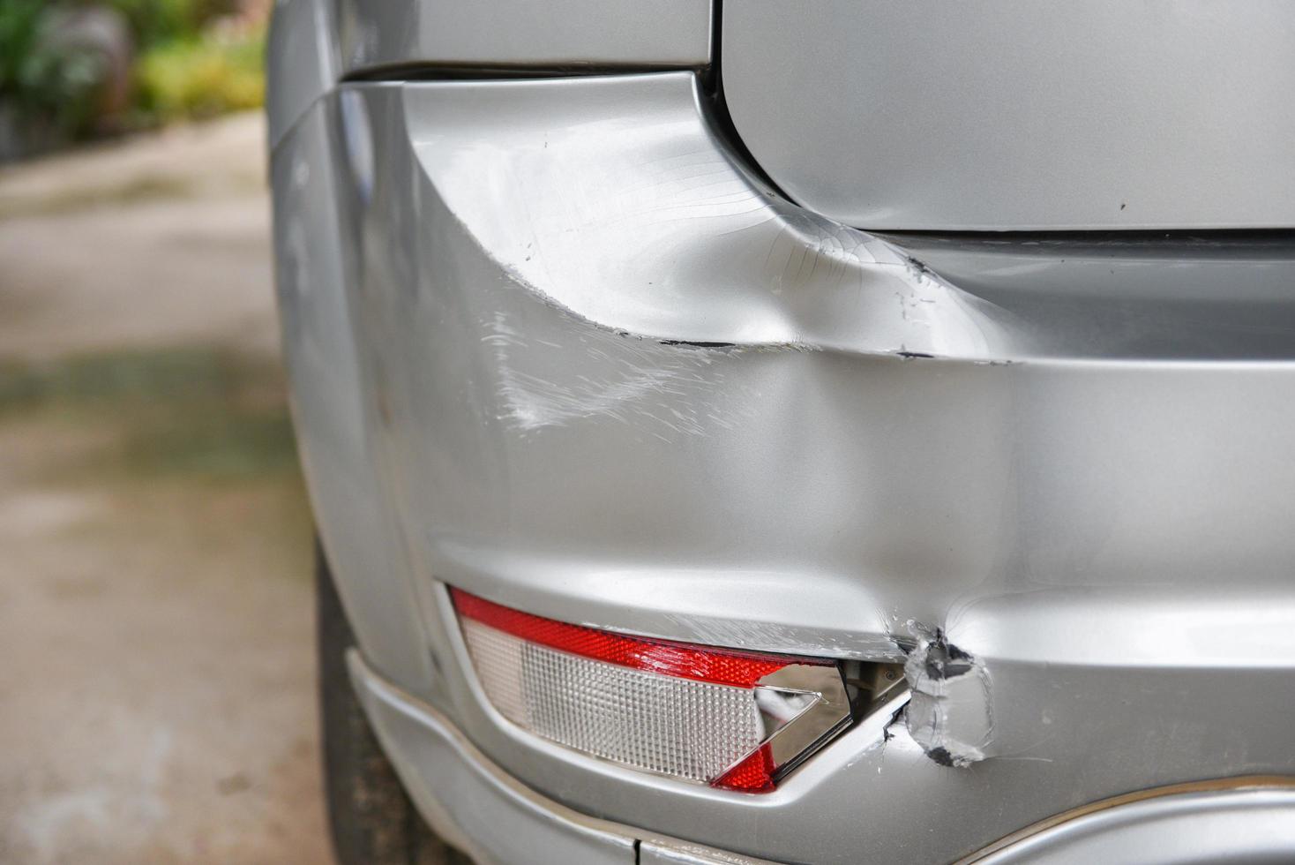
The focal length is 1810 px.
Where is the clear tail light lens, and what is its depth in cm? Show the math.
Pixel: (654, 698)
Edge pixels: (472, 656), (841, 729)
Apparent size = √((841 - 472)² + (729 - 656)²) = 376 px
True size ≈ 20.0 cm
Distance from the camera = focal length × true size / apparent size = 1810 × 20.0 / 376 = 96.3 cm
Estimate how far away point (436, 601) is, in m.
1.05
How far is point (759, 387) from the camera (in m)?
0.91
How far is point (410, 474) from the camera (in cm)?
103.3
